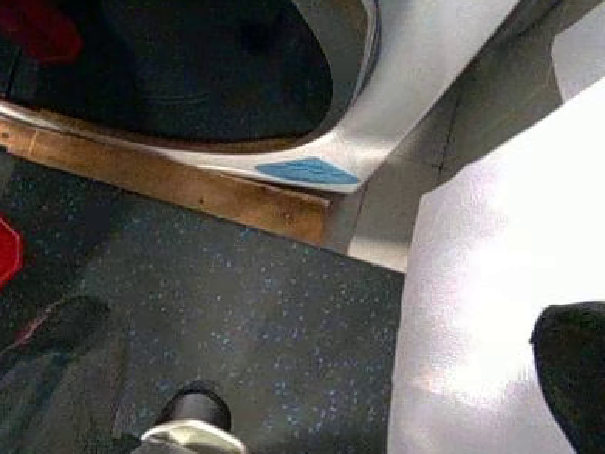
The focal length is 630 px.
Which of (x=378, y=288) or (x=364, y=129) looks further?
(x=378, y=288)

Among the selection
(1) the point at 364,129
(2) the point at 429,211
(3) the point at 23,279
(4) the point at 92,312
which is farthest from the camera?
(3) the point at 23,279

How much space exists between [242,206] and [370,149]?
0.216m

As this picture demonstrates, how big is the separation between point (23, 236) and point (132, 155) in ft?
0.484

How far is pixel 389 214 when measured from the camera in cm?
83.0

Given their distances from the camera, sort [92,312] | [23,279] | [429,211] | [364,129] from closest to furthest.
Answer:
[92,312]
[429,211]
[364,129]
[23,279]

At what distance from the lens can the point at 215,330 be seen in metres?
0.623

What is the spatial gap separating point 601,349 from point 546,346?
0.015m

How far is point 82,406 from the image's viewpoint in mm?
73

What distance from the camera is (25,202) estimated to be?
62.9cm

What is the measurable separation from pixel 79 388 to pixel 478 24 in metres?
0.281

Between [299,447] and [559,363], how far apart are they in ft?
1.812

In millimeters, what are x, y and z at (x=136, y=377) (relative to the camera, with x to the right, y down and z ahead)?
(-168, 152, 611)

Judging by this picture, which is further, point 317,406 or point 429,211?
point 317,406

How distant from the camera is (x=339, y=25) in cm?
26.9

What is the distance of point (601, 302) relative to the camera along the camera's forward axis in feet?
0.309

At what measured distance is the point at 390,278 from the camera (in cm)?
64.5

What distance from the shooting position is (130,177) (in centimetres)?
68.3

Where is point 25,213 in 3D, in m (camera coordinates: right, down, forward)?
(-0.289, -0.015, 0.627)

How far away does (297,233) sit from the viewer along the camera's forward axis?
0.704 meters

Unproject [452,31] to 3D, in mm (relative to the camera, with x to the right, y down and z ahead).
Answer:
(70, -92, 312)

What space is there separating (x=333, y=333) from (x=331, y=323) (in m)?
0.011
